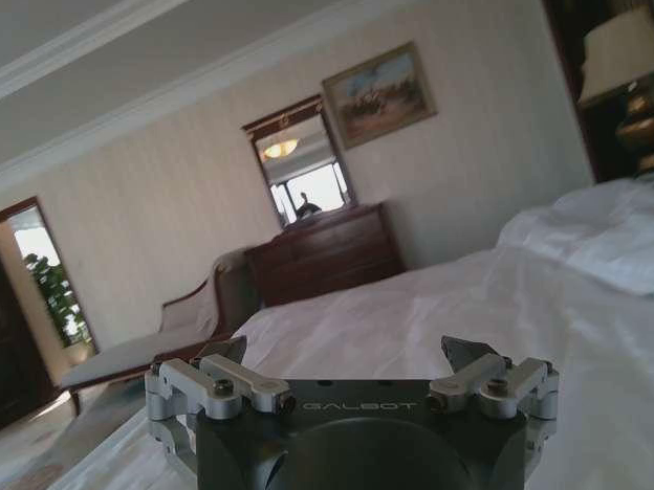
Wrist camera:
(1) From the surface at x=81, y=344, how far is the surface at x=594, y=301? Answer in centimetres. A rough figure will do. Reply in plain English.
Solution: The straight-line distance between the surface at x=81, y=344 and the surface at x=594, y=301 is 546 cm.
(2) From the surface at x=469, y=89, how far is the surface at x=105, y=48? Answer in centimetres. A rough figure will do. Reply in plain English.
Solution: The straight-line distance between the surface at x=469, y=89 and the surface at x=105, y=48 is 266 cm.
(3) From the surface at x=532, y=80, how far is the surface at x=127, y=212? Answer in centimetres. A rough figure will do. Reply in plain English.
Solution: The straight-line distance between the surface at x=532, y=80 and the surface at x=127, y=212 is 373 cm.
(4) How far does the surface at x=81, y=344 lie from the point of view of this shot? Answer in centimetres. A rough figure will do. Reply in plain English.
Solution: The depth of the surface at x=81, y=344 is 485 cm.
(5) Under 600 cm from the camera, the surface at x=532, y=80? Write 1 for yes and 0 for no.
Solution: 1
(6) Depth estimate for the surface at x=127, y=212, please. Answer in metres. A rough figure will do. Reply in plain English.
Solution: Measured from the camera, the surface at x=127, y=212 is 3.97 m away.
